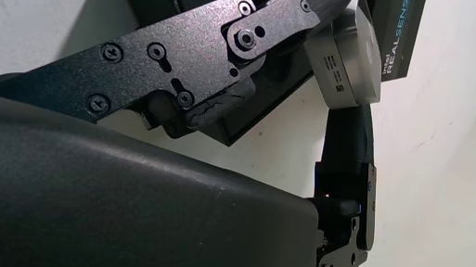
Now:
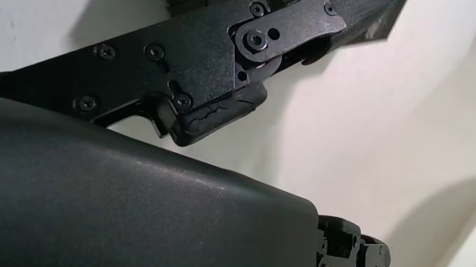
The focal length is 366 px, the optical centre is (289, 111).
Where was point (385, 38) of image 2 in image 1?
[404, 75]
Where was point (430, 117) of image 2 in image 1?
[470, 167]
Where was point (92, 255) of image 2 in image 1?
on the gripper
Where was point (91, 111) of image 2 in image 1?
on the gripper
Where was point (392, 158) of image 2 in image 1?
[441, 219]
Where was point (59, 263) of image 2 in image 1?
on the gripper
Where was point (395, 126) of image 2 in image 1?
[435, 182]
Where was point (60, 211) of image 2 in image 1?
on the gripper
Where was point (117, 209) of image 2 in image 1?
on the gripper
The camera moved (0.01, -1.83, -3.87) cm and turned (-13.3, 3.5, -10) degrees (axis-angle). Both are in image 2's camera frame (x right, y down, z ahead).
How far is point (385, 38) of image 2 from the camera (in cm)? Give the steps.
In image 1: (404, 75)
Lens distortion: small
Without the rotation = (404, 75) rotated by (13.3, -3.5, 10) degrees = (397, 7)
Disparity in y = 7 - 38 = -31 px
Pixels from centre = 7 - 111 = -104 px
Depth = (focal length * move down - pixels from centre * move ahead) / disparity = (366 * (-1.83) - (-104) * (-3.87)) / (-31) = (-669.78 - 402.48) / (-31) = -1072.26 / (-31) = 34.6 cm
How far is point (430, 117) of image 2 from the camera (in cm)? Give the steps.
In image 1: (470, 167)
Lens distortion: small
Without the rotation = (470, 167) rotated by (13.3, -3.5, 10) degrees = (436, 109)
Disparity in y = 109 - 117 = -8 px, too small to triangulate
Estimated depth ≈ 96.0 cm
